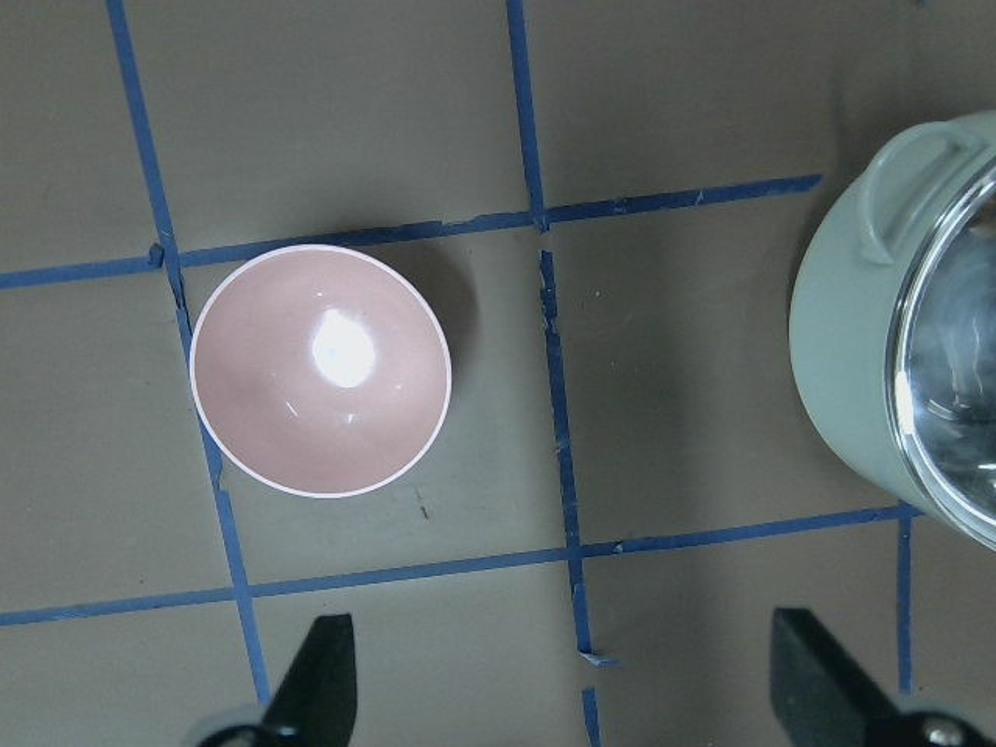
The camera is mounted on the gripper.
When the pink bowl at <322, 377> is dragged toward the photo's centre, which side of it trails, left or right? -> Left.
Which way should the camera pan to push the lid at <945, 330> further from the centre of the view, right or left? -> Left.
